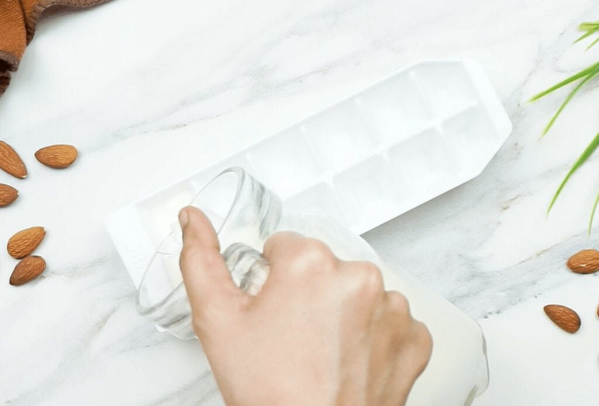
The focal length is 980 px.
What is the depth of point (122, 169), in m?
0.597
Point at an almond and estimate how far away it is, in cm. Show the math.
Pixel: (57, 155)
Endpoints: (35, 157), (76, 155)
Apparent span = sqrt((76 - 35)**2 + (157 - 155)**2) = 41 px
Actual span ~ 2.5 cm
Depth = focal length * actual span / apparent span = 980 * 2.5 / 41 = 59.8 cm
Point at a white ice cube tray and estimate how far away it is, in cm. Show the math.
Pixel: (352, 155)
Endpoints: (113, 236), (502, 107)
Apparent span = sqrt((502 - 113)**2 + (236 - 107)**2) = 410 px
Actual span ~ 24.0 cm
Depth = focal length * actual span / apparent span = 980 * 24.0 / 410 = 57.4 cm
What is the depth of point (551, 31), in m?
0.598
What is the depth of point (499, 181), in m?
0.592
